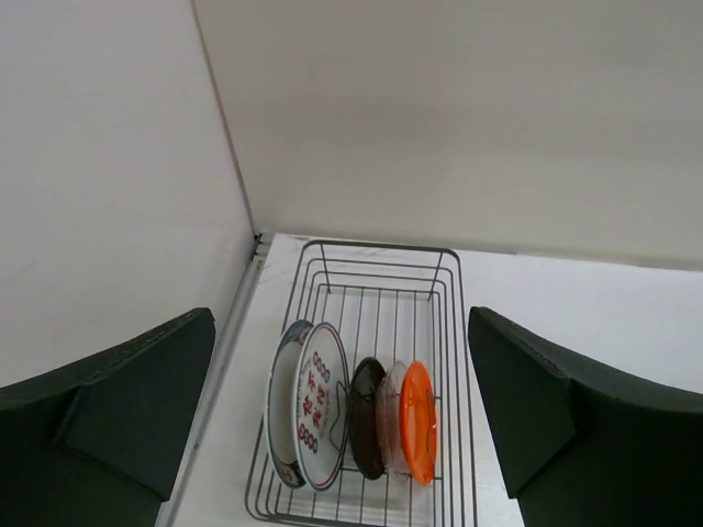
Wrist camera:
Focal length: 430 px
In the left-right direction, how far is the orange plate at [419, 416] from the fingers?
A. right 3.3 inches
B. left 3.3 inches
A
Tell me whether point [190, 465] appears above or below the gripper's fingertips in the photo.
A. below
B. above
A
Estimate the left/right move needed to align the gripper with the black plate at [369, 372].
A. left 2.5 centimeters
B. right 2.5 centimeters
B
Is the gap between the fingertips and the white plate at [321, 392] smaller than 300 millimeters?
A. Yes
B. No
B
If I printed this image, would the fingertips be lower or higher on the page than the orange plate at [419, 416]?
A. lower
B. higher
B
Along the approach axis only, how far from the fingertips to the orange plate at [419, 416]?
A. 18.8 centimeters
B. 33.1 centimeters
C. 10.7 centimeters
C
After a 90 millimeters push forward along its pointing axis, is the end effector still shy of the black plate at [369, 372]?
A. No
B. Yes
B
